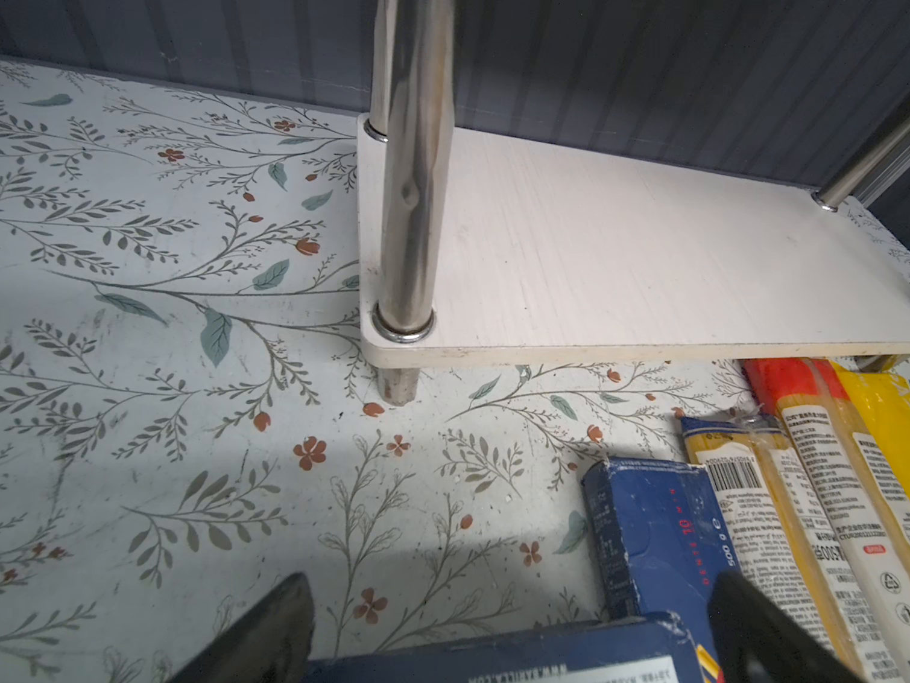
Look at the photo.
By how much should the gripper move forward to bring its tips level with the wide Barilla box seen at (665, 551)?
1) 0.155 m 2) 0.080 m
2)
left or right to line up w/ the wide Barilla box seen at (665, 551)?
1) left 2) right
2)
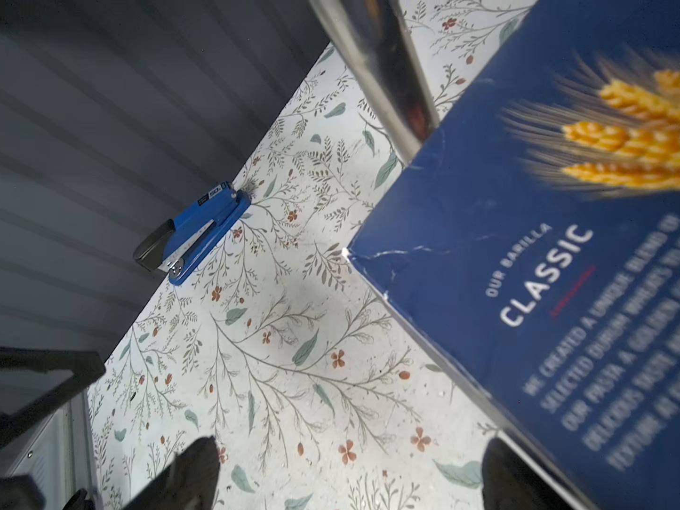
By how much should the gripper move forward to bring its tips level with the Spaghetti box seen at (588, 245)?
0.007 m
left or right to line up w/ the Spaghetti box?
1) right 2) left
1)
